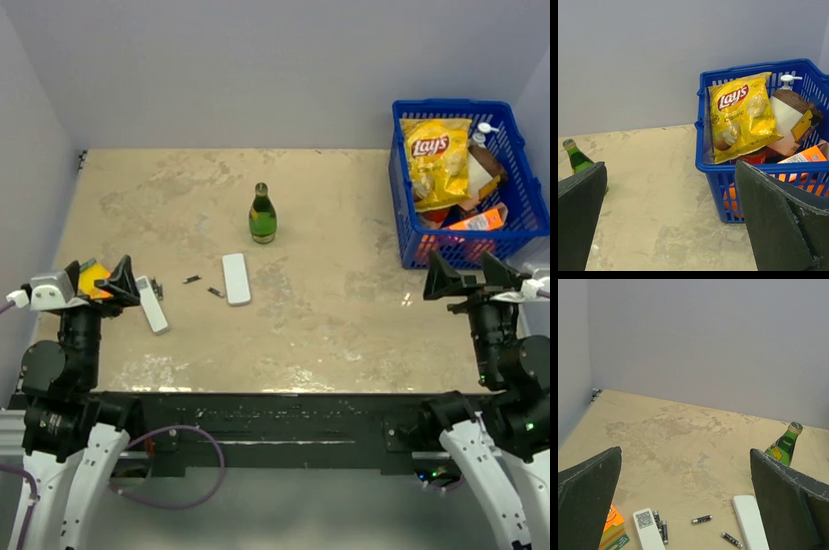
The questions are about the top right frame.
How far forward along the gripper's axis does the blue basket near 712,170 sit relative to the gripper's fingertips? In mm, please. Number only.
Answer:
99
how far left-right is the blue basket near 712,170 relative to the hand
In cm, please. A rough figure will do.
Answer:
right by 6
